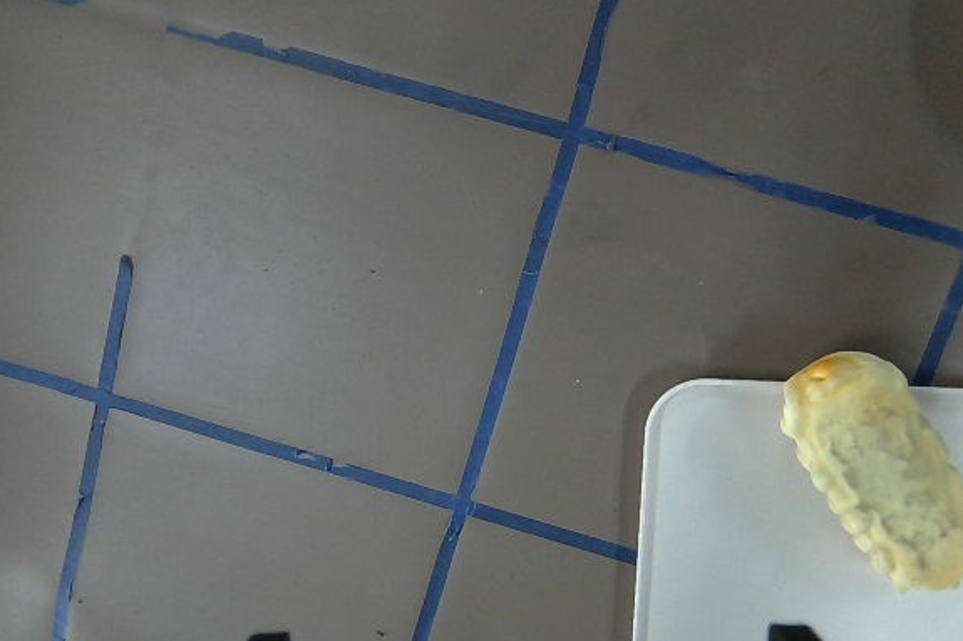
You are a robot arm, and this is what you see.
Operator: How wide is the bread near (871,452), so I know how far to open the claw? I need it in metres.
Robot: 0.066 m.
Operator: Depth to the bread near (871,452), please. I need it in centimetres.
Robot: 41.4 cm.
